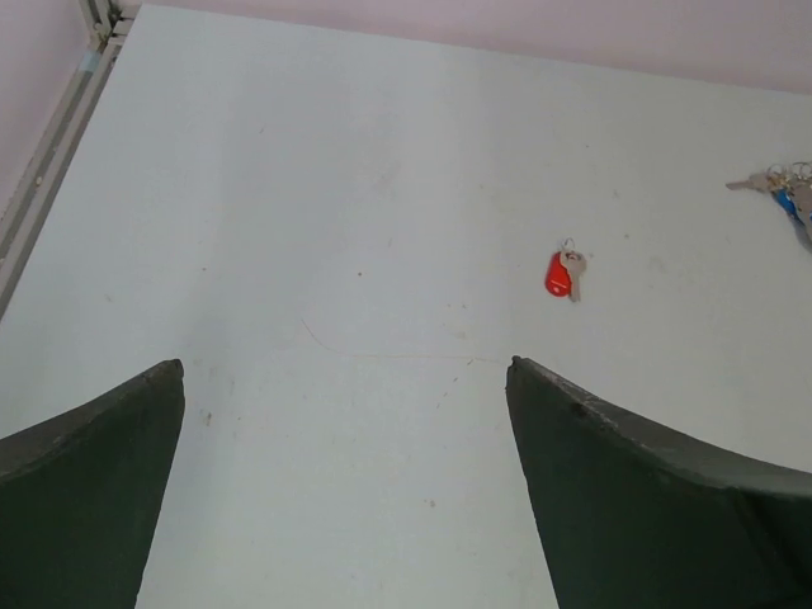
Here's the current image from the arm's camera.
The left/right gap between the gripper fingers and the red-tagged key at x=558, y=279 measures 18.3 cm right.
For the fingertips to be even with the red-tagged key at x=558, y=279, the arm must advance 24.2 cm.
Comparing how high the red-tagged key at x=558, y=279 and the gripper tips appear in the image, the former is higher.
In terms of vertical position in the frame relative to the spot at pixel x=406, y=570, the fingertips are further up.
